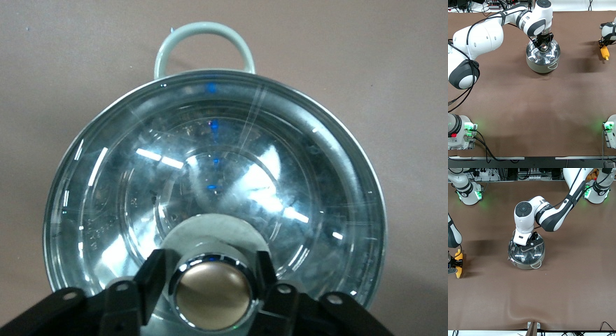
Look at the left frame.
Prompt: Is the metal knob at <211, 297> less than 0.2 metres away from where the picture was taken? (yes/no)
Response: Yes

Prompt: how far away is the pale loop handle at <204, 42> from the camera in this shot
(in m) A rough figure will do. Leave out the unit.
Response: 0.30

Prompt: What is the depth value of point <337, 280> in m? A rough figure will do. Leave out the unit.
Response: 0.21

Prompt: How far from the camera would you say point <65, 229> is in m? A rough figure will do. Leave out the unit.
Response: 0.19

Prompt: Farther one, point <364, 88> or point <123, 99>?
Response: point <364, 88>

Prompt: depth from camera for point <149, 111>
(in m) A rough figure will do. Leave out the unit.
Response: 0.19

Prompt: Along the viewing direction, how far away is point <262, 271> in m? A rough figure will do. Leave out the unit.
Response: 0.13

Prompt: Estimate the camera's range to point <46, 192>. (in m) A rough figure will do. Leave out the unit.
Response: 0.32

